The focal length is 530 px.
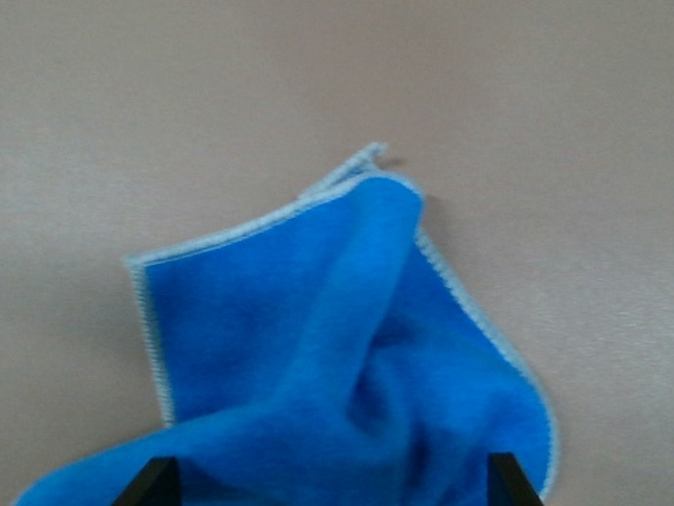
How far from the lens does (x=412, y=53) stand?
8.73 inches

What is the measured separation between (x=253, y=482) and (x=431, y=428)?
60 mm

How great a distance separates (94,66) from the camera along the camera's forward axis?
0.803 feet

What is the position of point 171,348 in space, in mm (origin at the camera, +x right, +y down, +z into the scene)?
(-68, 39, 218)

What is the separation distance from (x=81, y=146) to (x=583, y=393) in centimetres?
23.6

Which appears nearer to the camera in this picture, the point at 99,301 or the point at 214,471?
the point at 214,471

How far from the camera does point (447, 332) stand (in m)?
0.193

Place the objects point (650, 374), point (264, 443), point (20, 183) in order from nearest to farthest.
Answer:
point (264, 443) → point (650, 374) → point (20, 183)

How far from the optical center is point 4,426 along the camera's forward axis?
0.230m

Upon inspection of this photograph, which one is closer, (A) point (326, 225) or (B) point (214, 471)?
(B) point (214, 471)

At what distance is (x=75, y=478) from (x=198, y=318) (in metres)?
0.072

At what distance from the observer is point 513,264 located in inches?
8.04

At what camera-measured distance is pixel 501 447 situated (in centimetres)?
17.7

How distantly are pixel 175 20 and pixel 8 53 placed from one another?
8.1 centimetres

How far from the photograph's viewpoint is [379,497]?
167 millimetres

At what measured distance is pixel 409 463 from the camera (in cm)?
17.4

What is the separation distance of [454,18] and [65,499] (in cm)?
22.7

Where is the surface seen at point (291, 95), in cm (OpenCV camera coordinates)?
(-1.9, -6.7, 22.8)

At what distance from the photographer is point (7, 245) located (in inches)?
9.46

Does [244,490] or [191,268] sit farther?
[191,268]

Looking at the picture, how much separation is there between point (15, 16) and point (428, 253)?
0.723 feet

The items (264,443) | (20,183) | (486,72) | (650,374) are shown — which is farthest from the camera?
(20,183)

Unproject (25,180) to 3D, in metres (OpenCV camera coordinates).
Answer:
(-0.139, -0.032, 0.243)
